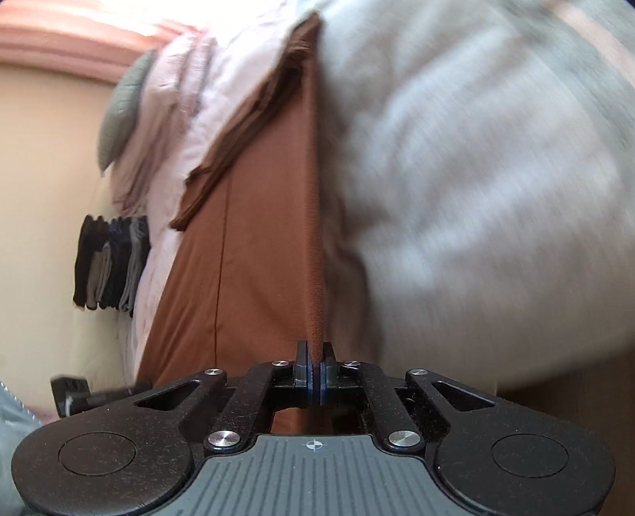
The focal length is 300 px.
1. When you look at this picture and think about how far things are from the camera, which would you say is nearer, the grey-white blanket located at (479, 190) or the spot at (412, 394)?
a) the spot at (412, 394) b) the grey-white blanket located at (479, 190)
a
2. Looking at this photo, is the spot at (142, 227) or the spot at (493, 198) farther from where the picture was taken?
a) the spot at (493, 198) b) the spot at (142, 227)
b
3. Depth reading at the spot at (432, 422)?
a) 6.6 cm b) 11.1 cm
a
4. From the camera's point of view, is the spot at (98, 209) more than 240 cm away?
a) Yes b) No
b
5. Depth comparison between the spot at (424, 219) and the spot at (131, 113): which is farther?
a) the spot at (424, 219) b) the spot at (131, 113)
b
